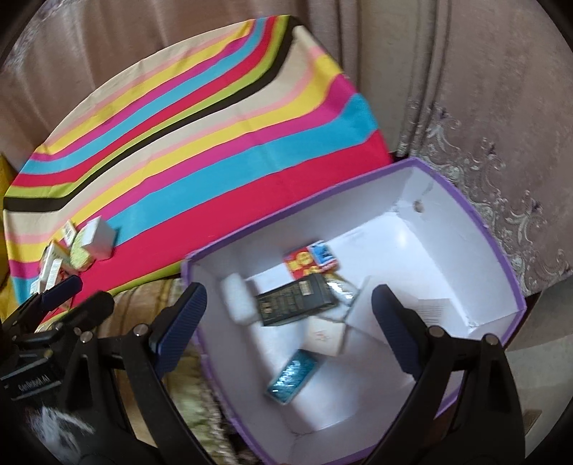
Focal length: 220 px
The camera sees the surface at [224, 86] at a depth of 426mm.
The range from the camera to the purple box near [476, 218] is 191mm.
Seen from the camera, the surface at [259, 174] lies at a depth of 265mm.
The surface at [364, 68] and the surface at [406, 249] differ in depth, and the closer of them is the surface at [406, 249].
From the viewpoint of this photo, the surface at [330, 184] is 243mm away.
